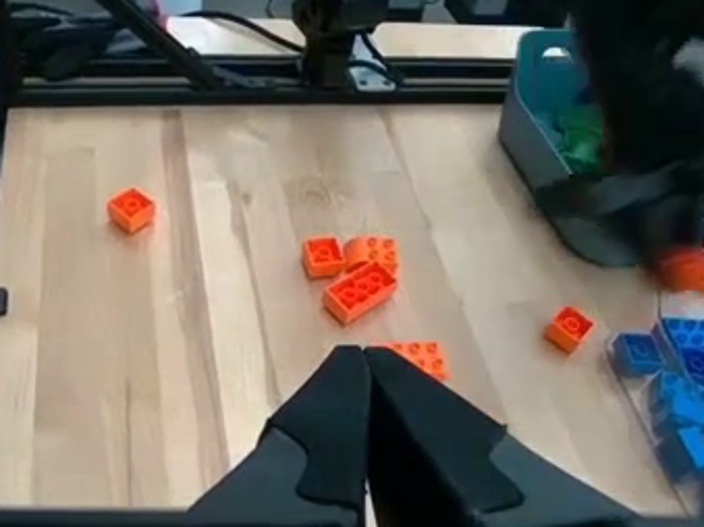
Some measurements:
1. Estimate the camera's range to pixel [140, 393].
Estimated at 0.516 m.
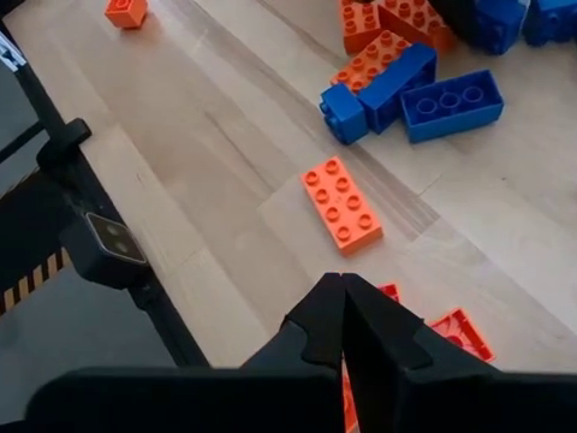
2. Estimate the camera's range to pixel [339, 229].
Estimated at 0.254 m.
